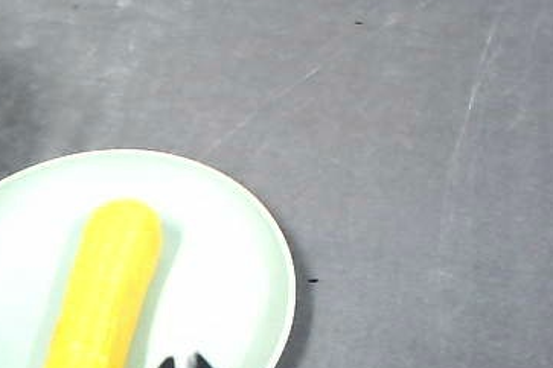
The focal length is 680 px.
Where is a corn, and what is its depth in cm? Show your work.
Location: (116, 259)
Edges: (62, 311), (135, 332)
Size in the image = √((135 - 62)² + (332 - 311)²) = 76 px
Real size ≈ 3.8 cm
Distance from the camera = focal length · real size / size in the image = 680 · 3.8 / 76 = 34.0 cm
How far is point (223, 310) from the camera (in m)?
0.35
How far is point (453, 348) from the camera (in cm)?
33.6
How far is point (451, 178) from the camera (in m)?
0.41
